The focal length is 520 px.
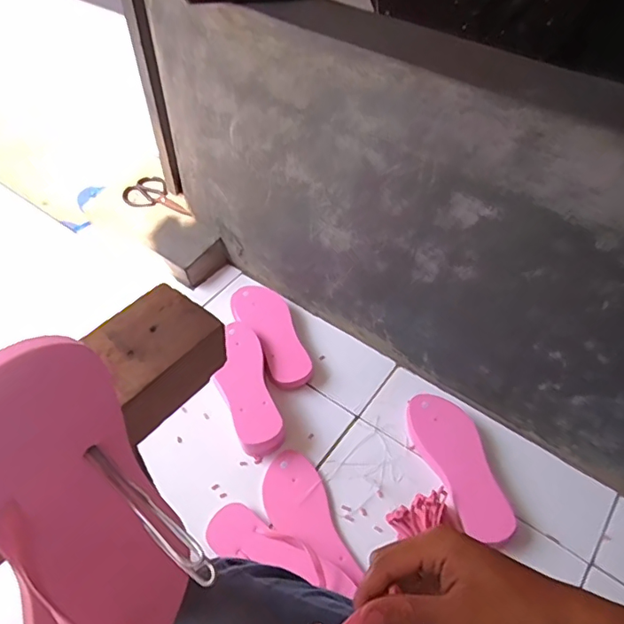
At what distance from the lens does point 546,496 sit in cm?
79.0

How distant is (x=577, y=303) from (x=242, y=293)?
0.601 meters

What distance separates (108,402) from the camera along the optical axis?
0.247 metres

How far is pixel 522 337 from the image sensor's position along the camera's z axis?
0.736 metres

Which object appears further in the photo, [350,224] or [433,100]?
[350,224]

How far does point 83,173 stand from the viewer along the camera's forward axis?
1493mm

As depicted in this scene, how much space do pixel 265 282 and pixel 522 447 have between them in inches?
22.67

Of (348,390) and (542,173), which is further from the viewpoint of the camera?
(348,390)

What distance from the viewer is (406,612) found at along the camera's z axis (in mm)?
310

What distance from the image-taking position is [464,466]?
0.795m

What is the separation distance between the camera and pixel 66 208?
4.806 feet

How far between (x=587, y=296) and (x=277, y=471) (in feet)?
1.665

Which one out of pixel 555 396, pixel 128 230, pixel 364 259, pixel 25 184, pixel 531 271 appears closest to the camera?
pixel 531 271

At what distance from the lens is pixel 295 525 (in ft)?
2.519

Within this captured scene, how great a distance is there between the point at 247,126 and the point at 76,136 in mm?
936

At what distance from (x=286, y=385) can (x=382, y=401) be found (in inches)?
6.71

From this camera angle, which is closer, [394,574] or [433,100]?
[394,574]

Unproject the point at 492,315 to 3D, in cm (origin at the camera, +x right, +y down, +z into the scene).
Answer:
(25.9, 0.4, 74.6)

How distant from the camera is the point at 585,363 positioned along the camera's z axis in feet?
2.279

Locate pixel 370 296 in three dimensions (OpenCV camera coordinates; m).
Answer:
(0.102, -0.027, 0.902)

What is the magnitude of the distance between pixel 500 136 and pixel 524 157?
0.036 meters

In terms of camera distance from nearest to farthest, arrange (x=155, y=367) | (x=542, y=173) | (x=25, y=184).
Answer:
(x=155, y=367) < (x=542, y=173) < (x=25, y=184)

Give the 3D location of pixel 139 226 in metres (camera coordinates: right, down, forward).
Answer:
(-0.389, -0.193, 1.171)
